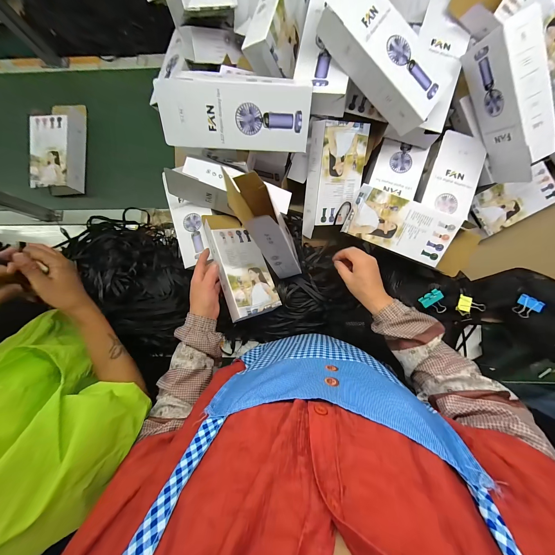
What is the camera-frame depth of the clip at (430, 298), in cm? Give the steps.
Edge pixels: (421, 306), (441, 291)
Actual span across the view: about 5.1 cm
Apparent span = sqrt((441 - 421)^2 + (306 - 291)^2) = 25 px
Focal length: about 240 px
Distance from the camera = focal length * actual span / apparent span = 240 * 5.1 / 25 = 49.0 cm
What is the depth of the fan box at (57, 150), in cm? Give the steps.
Edge pixels: (57, 105), (57, 196)
Actual span across the view: about 24.3 cm
Apparent span = 196 - 105 = 91 px
Distance from the camera = focal length * actual span / apparent span = 240 * 24.3 / 91 = 64.1 cm
